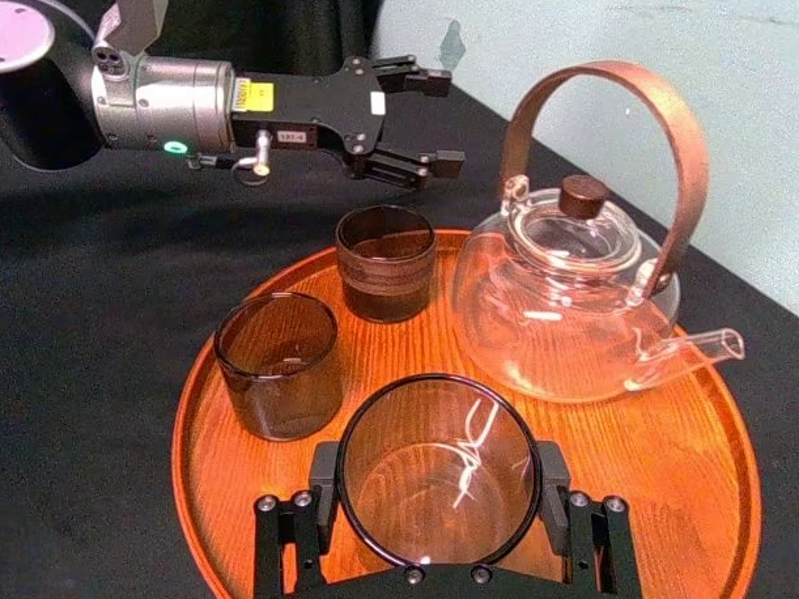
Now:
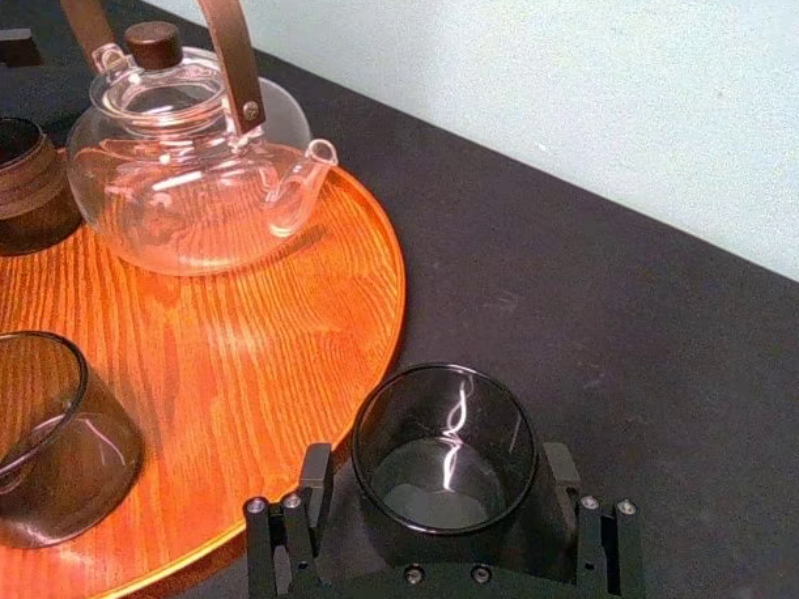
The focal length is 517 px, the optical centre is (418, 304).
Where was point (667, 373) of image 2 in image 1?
out of view
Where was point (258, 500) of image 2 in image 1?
on the gripper
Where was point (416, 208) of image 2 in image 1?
[747, 385]
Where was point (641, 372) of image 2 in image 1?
out of view
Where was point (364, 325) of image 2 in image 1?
[702, 510]
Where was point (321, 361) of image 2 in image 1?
[658, 537]
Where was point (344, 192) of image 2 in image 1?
hidden
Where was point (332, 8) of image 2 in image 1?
hidden
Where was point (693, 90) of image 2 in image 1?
out of view
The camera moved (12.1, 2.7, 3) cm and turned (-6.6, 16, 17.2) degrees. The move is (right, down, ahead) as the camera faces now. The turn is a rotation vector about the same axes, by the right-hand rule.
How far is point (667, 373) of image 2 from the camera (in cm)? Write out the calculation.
Same point in image 1: out of view, so can't triangulate
Depth by eye: about 26.7 cm
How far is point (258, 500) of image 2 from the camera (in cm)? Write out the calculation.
Same point in image 1: it moves with the camera, so can't triangulate
Depth by eye: about 15.2 cm
